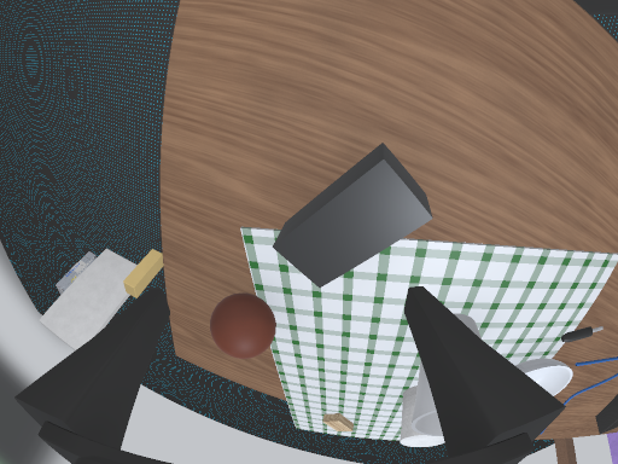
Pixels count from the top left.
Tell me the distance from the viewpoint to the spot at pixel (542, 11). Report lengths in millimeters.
89

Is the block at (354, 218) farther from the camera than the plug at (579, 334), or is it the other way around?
plug

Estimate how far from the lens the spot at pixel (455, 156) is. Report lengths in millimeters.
152

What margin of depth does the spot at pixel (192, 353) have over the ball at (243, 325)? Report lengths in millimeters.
154

